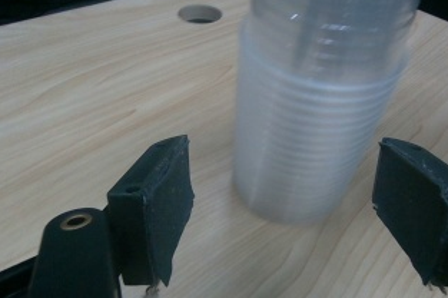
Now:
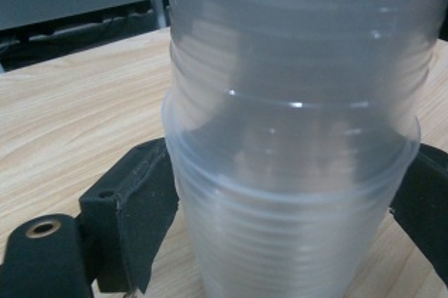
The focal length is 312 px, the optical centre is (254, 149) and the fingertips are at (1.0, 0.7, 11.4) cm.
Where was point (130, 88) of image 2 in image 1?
[145, 40]
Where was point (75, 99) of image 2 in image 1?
[94, 48]
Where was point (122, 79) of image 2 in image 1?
[135, 32]
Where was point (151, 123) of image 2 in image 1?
[169, 71]
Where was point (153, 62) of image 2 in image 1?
[161, 18]
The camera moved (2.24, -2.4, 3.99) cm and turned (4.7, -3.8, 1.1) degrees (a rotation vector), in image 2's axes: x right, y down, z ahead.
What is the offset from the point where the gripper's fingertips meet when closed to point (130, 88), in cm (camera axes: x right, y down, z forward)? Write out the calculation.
Match in image 1: (145, 40)
Lens distortion: small
With the camera's turn undone = (145, 40) rotated by (-4.7, 3.8, -1.1) degrees = (168, 72)
Disparity in x = 168 - 130 = 38 px
Pixels from centre = 168 - 254 = -86 px
Depth = (focal length * move right - pixels from centre * move ahead) / disparity = (312 * 2.24 - (-86) * 3.99) / 38 = (698.88 - (-343.14)) / 38 = 1042.02 / 38 = 27.4 cm
Right of the camera = (x - centre x) * depth / focal length = (130 - 254) * 27.4 / 312 = -10.9 cm
Down from the camera = (y - centre y) * depth / focal length = (88 - 149) * 27.4 / 312 = -5.4 cm
From the fingertips = (right, down, depth) - fingertips = (-10.9, -5.4, 27.4) - (1.0, 0.7, 11.4) = (-11.9, -6.1, 16.0) cm
If I closed now, would that point be between the fingertips? no
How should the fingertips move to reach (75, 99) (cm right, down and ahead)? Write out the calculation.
Match in image 1: (94, 48)
Lens distortion: small
With the camera's turn undone = (94, 48) rotated by (-4.7, 3.8, -1.1) degrees = (121, 81)
Disparity in x = 121 - 75 = 46 px
Pixels from centre = 121 - 254 = -133 px
Depth = (focal length * move right - pixels from centre * move ahead) / disparity = (312 * 2.24 - (-133) * 3.99) / 46 = (698.88 - (-530.67)) / 46 = 1229.55 / 46 = 26.7 cm
Right of the camera: about -15.5 cm
Down from the camera: about -4.3 cm
From the fingertips = (right, down, depth) - fingertips = (-15.5, -4.3, 26.7) - (1.0, 0.7, 11.4) = (-16.5, -5.0, 15.3) cm
If I closed now, would that point be between the fingertips? no
